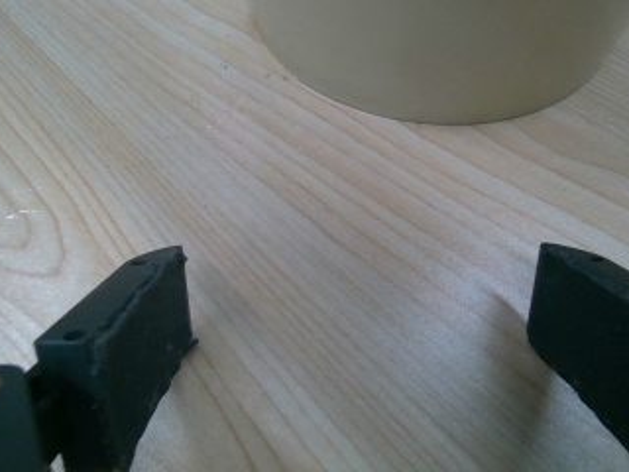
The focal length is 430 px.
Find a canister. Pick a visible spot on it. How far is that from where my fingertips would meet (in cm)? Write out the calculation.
Where the fingertips would meet: at (355, 260), depth ≈ 11.2 cm
Canister: at (447, 54), depth ≈ 11.3 cm
Ahead = object depth − fingertip depth = 11.3 − 11.2 = 0.1 cm
Right of the fingertips ≈ 2.5 cm
Down from the fingertips ≈ -5.5 cm
Distance = √(ahead² + right² + down²) = √(0.1² + 2.5² + (-5.5)²) = 6.0 cm
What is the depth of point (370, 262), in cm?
11.1
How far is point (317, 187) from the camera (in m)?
0.122
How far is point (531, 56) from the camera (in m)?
0.116
